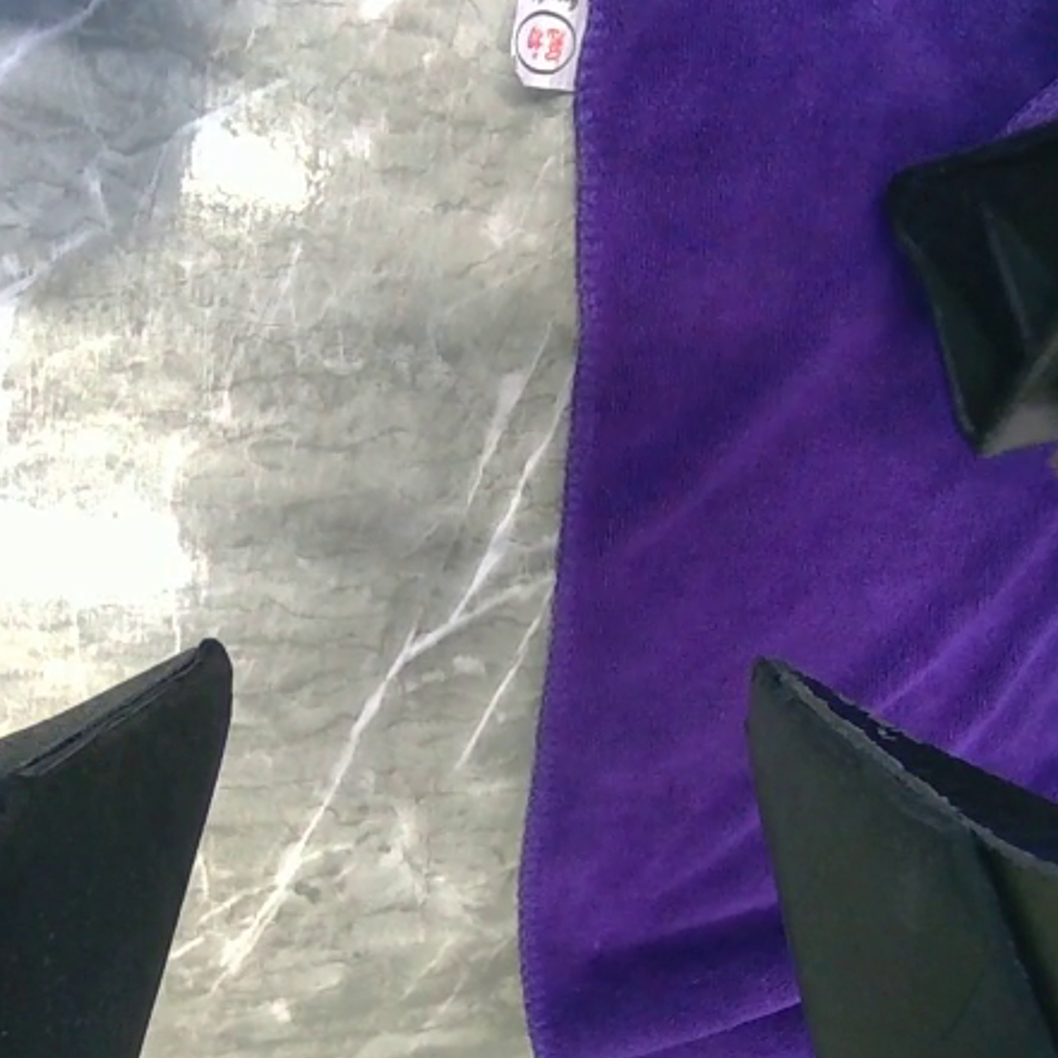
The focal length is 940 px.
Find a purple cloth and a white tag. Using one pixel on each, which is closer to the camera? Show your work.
Purple cloth: pixel (778, 495), depth ≈ 25.5 cm
White tag: pixel (555, 29), depth ≈ 21.1 cm
Comparison: 21.1 < 25.5
Closer: white tag
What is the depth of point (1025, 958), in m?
0.07
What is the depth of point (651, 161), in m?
0.22
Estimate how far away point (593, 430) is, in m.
0.24
